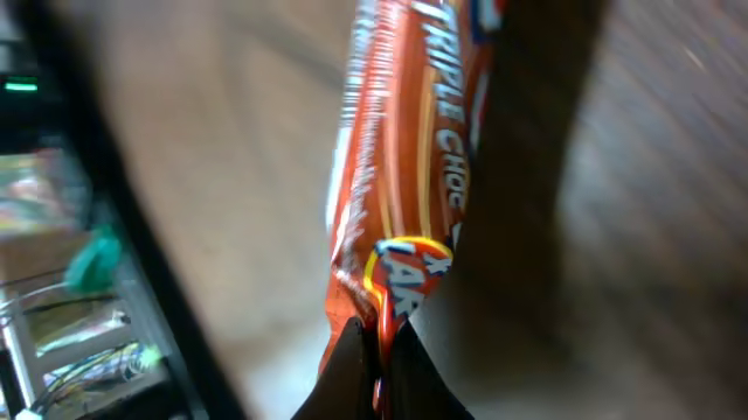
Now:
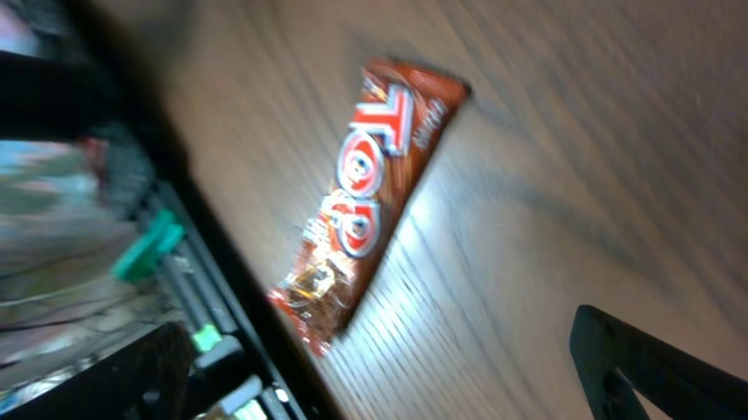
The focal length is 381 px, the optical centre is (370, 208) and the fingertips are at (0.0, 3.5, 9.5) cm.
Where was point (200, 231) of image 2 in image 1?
[133, 246]
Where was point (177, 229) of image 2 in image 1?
[115, 243]
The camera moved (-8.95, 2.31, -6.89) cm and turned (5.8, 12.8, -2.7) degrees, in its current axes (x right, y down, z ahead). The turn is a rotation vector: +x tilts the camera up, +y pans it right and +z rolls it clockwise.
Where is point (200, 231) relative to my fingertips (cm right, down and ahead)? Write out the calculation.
Match in image 1: (133, 246)
Lens distortion: small
Corrected for the turn = (133, 246) rotated by (-5.8, -12.8, 2.7) degrees = (-15, 281)
Parallax in x = -15 - 200 = -215 px
Pixels from centre = -15 - 370 = -385 px
Depth = (focal length * move right - pixels from centre * move ahead) / parallax = (381 * (-8.95) - (-385) * (-6.89)) / (-215) = (-3409.95 - 2652.65) / (-215) = -6062.6 / (-215) = 28.2 cm
Right of the camera = (x - centre x) * depth / focal length = (200 - 370) * 28.2 / 381 = -12.6 cm
Down from the camera = (y - centre y) * depth / focal length = (231 - 208) * 28.2 / 381 = 1.7 cm
Offset = (right, down, depth) - fingertips = (-12.6, 1.7, 28.2) - (0.0, 3.5, 9.5) = (-12.6, -1.8, 18.7) cm
Would the fingertips close on that exact spot? no
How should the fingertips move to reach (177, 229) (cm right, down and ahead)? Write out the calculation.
Match in image 1: (115, 243)
Lens distortion: small
Corrected for the turn = (115, 243) rotated by (-5.8, -12.8, 2.7) degrees = (-41, 277)
Parallax in x = -41 - 177 = -218 px
Pixels from centre = -41 - 370 = -411 px
Depth = (focal length * move right - pixels from centre * move ahead) / parallax = (381 * (-8.95) - (-411) * (-6.89)) / (-218) = (-3409.95 - 2831.79) / (-218) = -6241.74 / (-218) = 28.6 cm
Right of the camera ~ -14.7 cm
Down from the camera ~ 1.6 cm
Offset = (right, down, depth) - fingertips = (-14.7, 1.6, 28.6) - (0.0, 3.5, 9.5) = (-14.7, -1.9, 19.1) cm
Would the fingertips close on that exact spot? no
